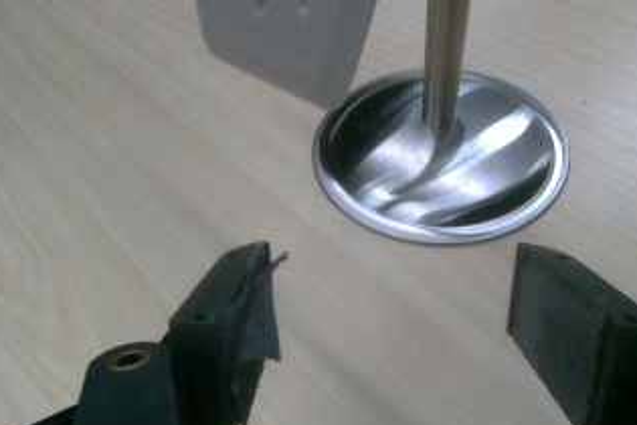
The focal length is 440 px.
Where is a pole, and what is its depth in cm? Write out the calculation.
Location: (443, 61)
Edges: (426, 64), (460, 66)
Span in pixels = sqrt((460 - 426)^2 + (66 - 64)^2) = 34 px
Real span ≈ 1.7 cm
Distance = focal length * real span / span in pixels = 440 * 1.7 / 34 = 22.0 cm
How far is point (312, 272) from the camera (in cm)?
21.8
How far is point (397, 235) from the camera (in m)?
0.223
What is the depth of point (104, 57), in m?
0.344
